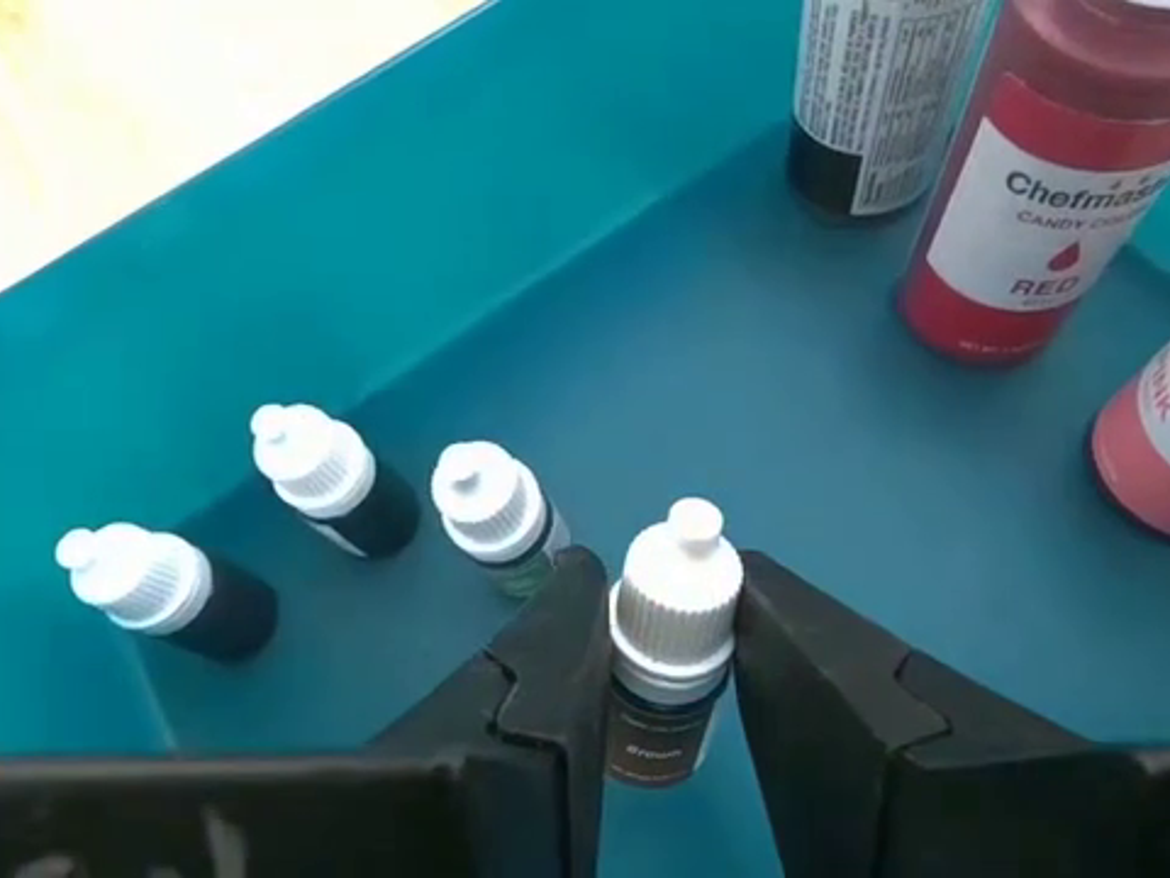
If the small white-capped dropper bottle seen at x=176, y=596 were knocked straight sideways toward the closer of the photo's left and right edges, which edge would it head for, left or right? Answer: left
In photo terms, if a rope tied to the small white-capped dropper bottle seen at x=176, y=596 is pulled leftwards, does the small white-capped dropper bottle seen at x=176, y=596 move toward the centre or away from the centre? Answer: away from the centre
